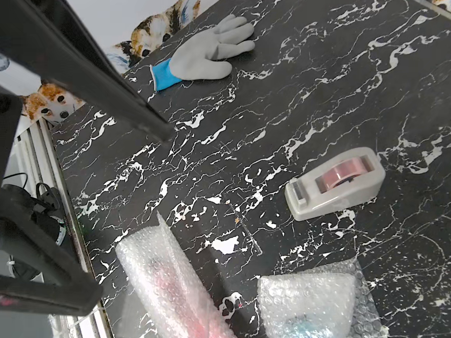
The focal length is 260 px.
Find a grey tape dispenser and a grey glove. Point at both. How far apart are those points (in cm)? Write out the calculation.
Grey tape dispenser: at (335, 184), depth ≈ 33.2 cm
Grey glove: at (207, 56), depth ≈ 51.8 cm
Offset across the image ≈ 30.5 cm
Depth offset = 51.8 - 33.2 = 18.6 cm
Distance = √(offset across the image² + depth offset²) = √(30.5² + 18.6²) = 35.7 cm
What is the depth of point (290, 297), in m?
0.313
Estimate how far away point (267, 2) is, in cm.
54.8
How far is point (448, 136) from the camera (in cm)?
35.9
